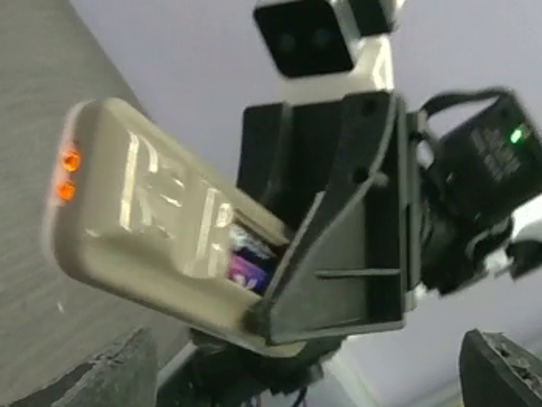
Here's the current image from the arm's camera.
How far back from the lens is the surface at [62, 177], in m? About 0.173 m
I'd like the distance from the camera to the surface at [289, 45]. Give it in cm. About 31.8 cm
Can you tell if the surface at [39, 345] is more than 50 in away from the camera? Nope
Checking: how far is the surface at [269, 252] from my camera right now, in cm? About 24.1 cm
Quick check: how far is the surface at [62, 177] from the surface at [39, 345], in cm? About 39.6 cm
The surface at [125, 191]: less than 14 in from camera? Yep
